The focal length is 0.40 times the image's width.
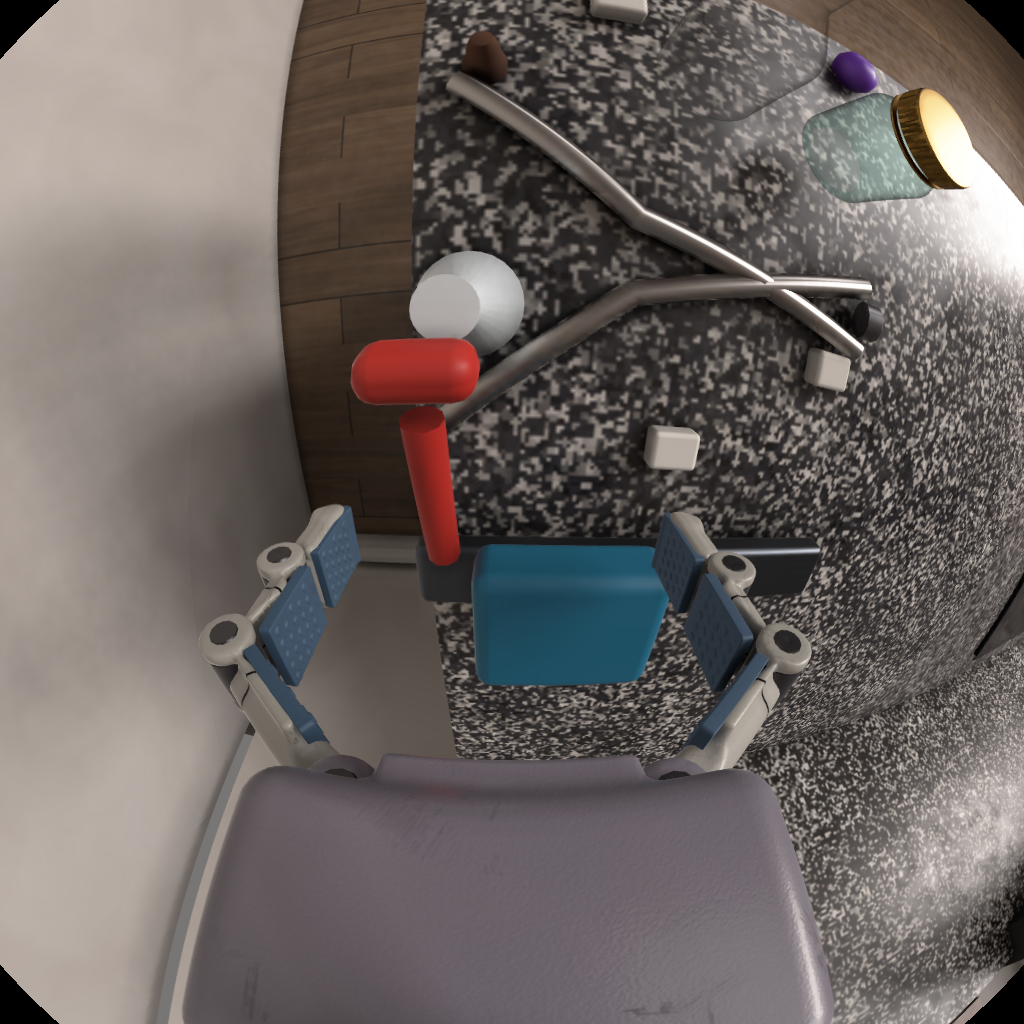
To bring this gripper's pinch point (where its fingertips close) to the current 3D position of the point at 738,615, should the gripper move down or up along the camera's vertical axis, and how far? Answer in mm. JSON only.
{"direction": "down", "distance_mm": 18}

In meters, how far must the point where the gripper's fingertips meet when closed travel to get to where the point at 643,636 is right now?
0.091

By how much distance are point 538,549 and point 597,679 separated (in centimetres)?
7.7

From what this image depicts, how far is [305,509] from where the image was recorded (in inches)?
49.48

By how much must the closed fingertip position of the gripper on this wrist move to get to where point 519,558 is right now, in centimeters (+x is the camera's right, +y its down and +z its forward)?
(0.5, 1.2, 3.9)

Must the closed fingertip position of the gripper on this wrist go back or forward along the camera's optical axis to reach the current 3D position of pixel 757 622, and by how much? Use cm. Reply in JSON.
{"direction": "back", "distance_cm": 5.1}

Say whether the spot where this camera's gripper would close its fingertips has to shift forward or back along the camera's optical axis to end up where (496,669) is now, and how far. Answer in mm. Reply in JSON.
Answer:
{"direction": "forward", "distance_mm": 52}

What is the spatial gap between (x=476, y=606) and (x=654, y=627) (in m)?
0.083

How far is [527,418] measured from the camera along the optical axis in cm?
21.5

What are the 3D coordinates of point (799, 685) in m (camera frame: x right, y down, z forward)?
(0.323, 0.195, 0.356)

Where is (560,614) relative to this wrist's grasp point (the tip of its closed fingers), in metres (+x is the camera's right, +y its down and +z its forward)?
(0.022, 0.036, 0.033)

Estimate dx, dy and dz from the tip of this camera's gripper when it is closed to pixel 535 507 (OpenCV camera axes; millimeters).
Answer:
(15, -11, 102)

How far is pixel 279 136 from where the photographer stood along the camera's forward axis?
0.682 metres

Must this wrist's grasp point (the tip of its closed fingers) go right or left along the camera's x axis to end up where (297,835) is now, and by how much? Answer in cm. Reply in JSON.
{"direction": "left", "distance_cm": 2.4}

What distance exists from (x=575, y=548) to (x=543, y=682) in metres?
0.072

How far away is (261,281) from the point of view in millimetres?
839

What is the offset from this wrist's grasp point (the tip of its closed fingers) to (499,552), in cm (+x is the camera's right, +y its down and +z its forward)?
(-0.4, 1.0, 4.2)

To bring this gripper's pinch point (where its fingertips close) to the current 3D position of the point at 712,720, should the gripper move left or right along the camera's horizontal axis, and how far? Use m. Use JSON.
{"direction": "right", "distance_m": 0.040}

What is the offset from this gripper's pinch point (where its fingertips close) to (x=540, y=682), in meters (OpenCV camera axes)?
(0.016, 0.079, 0.057)

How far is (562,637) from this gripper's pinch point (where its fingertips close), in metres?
0.068
